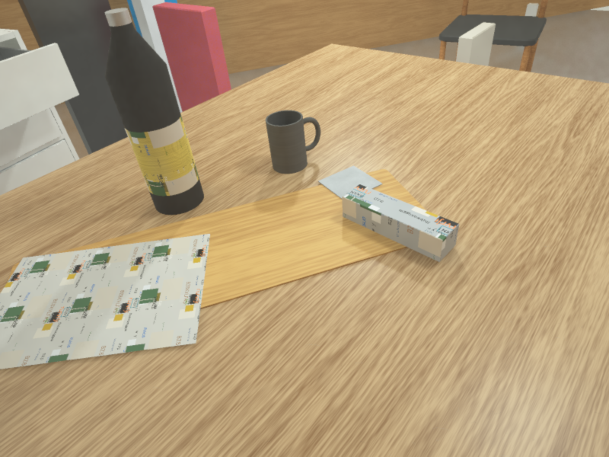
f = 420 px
Comparing the box at pixel column 400, row 222 with the tile at pixel column 349, row 181, the nearer to the camera is the box.
By my estimate, point column 352, row 233 is 64.2 centimetres from the camera.
The 3D distance between the box at pixel column 400, row 222 and the tile at pixel column 349, row 181 comes to 18.5 centimetres.
